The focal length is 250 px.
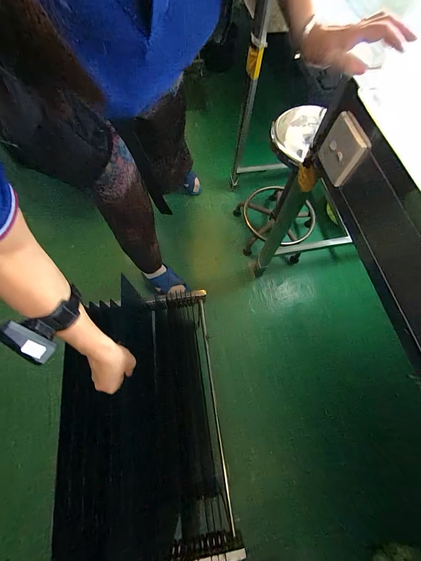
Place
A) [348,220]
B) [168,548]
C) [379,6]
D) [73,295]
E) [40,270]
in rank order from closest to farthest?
[40,270] < [73,295] < [348,220] < [168,548] < [379,6]

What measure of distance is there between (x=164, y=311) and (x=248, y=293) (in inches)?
16.22

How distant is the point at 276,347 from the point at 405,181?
801 mm

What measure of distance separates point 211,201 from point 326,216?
23.12 inches

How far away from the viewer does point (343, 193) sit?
46.6cm

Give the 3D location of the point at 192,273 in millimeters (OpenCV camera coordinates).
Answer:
(-89, -38, 1268)

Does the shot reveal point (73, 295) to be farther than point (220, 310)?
No

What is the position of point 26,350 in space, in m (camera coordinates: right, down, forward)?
(-0.240, 0.091, 0.326)

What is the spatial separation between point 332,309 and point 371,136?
0.81 metres

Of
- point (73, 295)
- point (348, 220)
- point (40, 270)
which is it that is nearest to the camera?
point (40, 270)

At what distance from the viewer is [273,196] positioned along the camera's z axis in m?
1.23

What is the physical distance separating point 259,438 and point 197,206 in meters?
1.07

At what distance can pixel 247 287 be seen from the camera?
3.662ft

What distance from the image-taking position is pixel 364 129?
15.95 inches

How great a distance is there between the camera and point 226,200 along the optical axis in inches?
50.49

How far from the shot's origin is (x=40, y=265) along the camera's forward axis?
327mm

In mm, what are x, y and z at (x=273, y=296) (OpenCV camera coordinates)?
(279, 70, 1106)

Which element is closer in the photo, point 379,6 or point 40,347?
point 40,347

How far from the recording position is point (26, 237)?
31.6 centimetres

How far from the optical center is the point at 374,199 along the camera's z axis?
0.41m

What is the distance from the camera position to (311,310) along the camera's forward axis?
1.09m

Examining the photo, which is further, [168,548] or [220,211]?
[220,211]

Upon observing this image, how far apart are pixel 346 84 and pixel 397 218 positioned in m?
0.26
